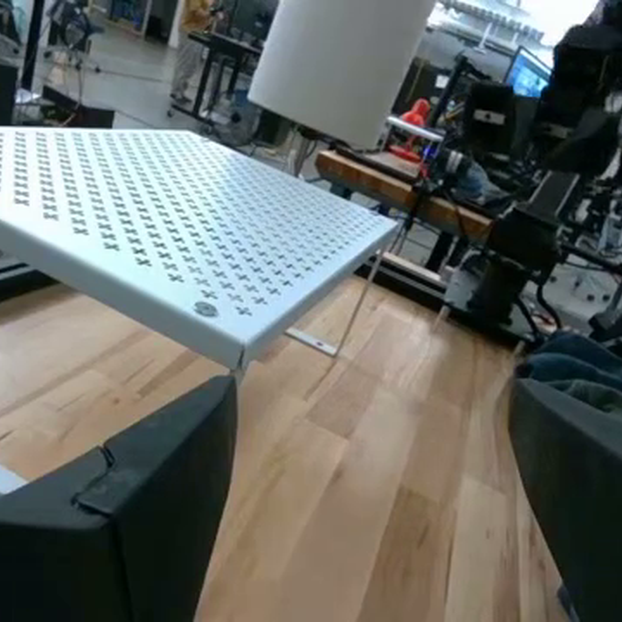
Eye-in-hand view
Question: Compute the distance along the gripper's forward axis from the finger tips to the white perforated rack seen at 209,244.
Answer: ~7.2 inches.

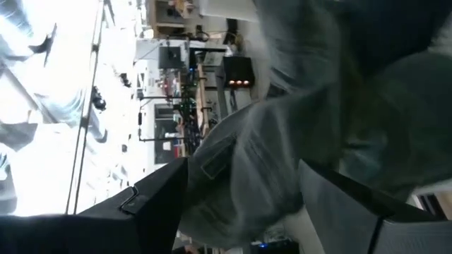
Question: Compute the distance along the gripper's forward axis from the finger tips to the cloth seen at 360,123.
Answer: ~7.0 inches.

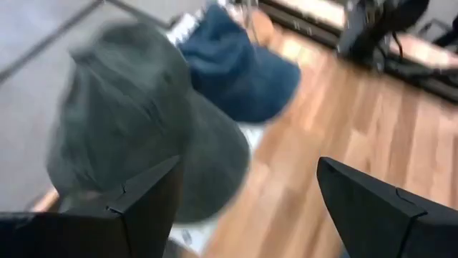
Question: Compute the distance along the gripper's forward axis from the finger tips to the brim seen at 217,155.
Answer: ~5.1 inches.

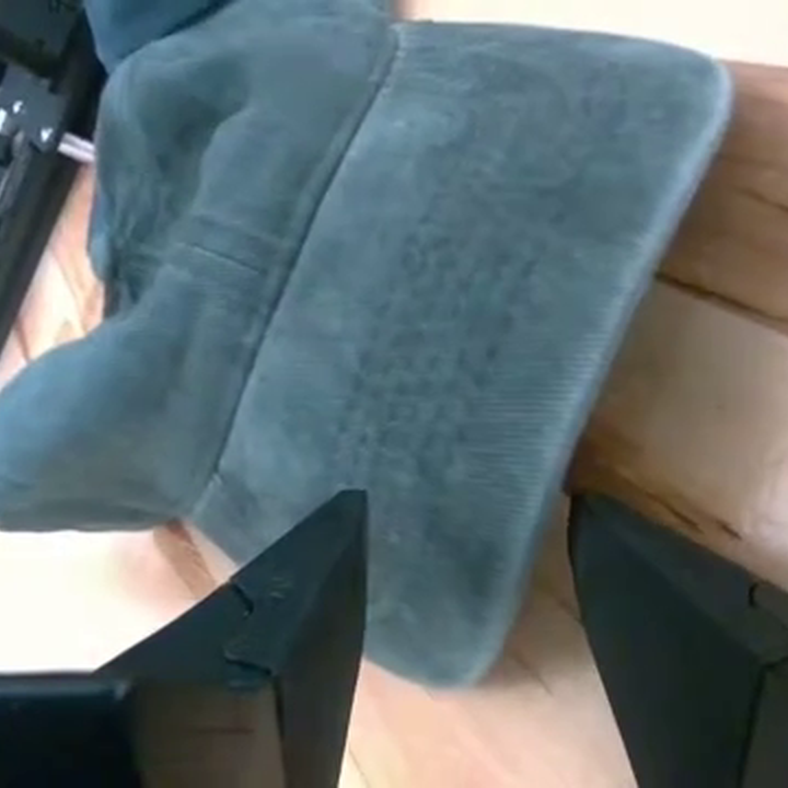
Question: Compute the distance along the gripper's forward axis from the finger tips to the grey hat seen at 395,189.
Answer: ~1.8 inches.

